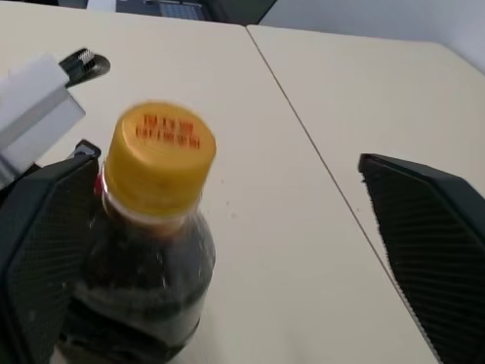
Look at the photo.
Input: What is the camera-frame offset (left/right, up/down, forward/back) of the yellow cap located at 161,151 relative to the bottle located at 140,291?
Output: 0.009 m to the right / 0.045 m up / 0.027 m back.
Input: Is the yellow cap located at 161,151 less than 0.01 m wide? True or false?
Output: False.
